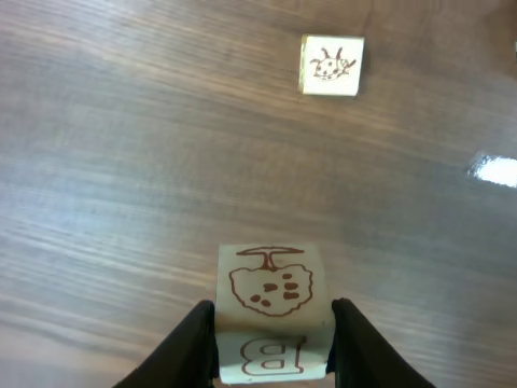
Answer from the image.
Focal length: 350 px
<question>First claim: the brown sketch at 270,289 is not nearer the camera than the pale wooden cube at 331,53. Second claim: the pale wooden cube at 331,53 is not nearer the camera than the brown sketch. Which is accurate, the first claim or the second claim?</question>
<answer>The second claim.</answer>
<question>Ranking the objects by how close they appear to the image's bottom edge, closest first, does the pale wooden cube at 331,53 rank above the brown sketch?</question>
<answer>No.</answer>
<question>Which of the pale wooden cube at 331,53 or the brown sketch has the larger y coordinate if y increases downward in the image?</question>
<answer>The brown sketch.</answer>
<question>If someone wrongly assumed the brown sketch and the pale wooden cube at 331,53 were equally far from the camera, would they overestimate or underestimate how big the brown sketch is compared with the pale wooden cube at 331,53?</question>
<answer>Overestimate.</answer>
